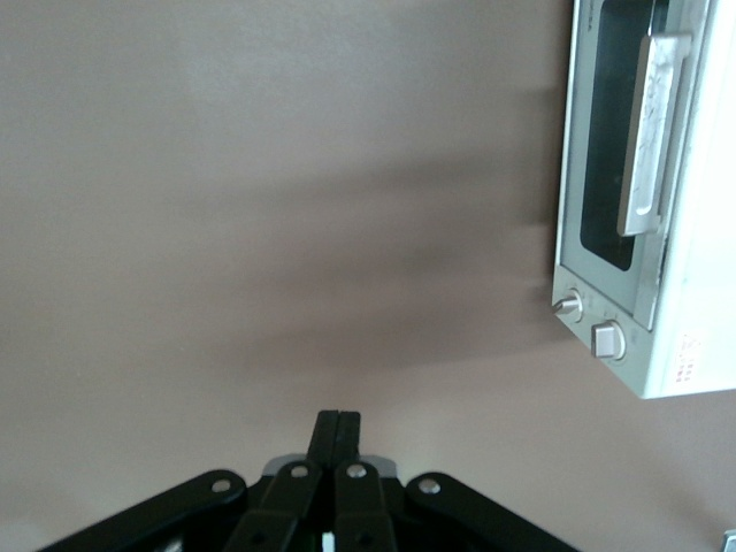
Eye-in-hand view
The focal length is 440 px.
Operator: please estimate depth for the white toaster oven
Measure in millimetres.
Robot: 350
